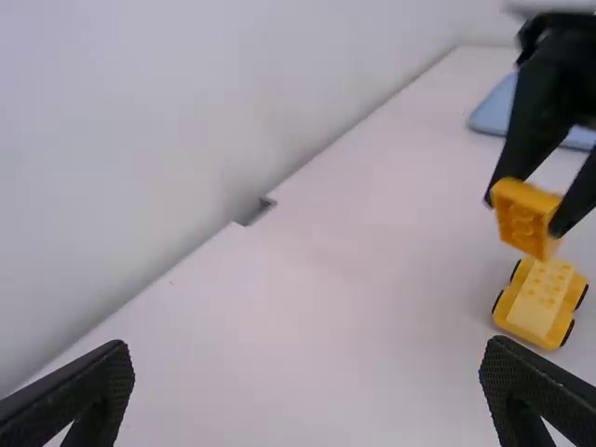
If y counts upward from the bottom of the image, does min(y of the yellow car, y of the orange-yellow block at (524,207)) equal the y of the yellow car?
yes
With x increasing rightward, is the step dx from the yellow car to the image centre positive?
no
For someone standing in front of the camera and facing it, is the yellow car to their right or left?
left
